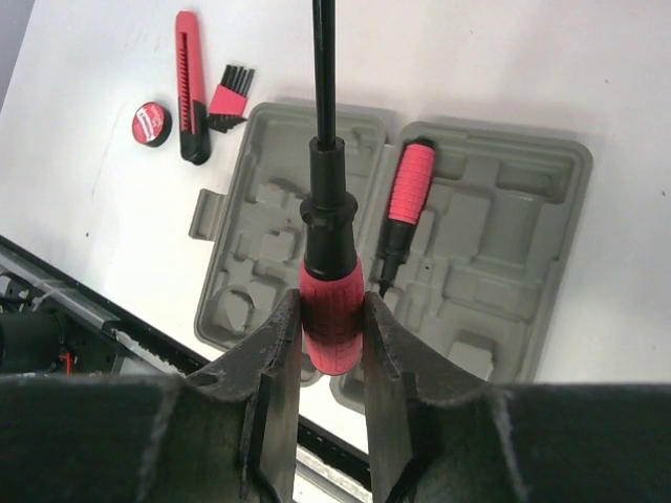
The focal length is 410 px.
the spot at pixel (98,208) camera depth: 43.5 centimeters
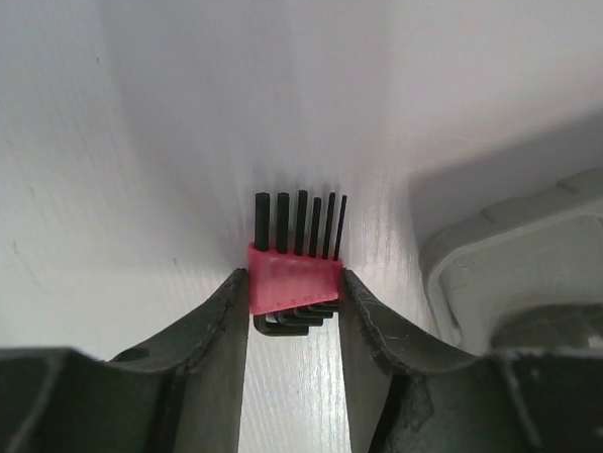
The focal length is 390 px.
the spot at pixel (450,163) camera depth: 13.4 centimeters
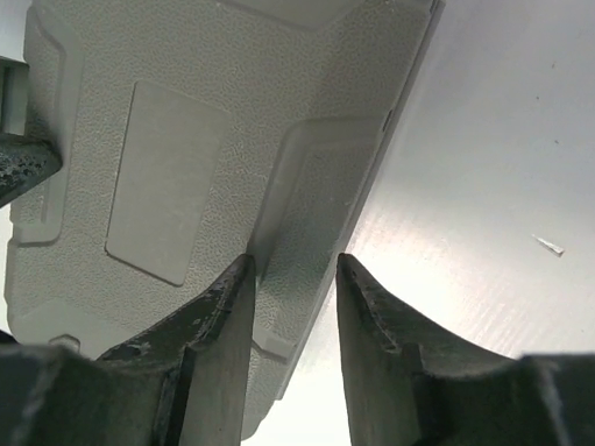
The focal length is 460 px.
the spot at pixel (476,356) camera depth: 7.0 centimeters
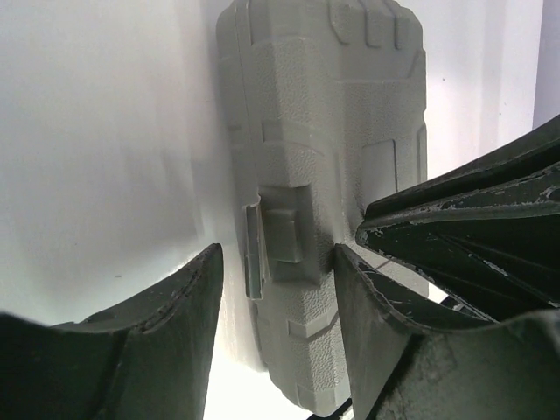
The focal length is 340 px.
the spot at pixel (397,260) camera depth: 14.8 centimeters
